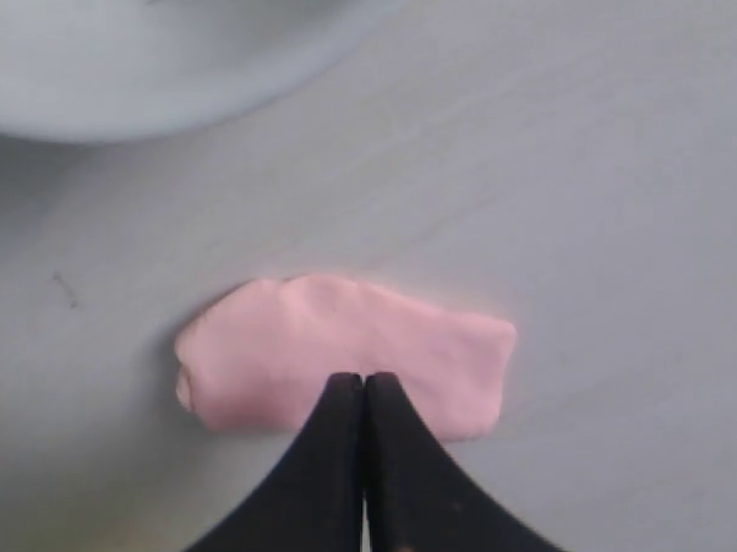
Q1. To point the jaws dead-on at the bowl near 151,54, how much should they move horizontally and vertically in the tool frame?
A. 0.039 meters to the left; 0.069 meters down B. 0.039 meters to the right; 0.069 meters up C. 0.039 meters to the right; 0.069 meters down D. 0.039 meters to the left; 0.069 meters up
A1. D

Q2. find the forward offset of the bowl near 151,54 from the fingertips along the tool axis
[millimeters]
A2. 14 millimeters

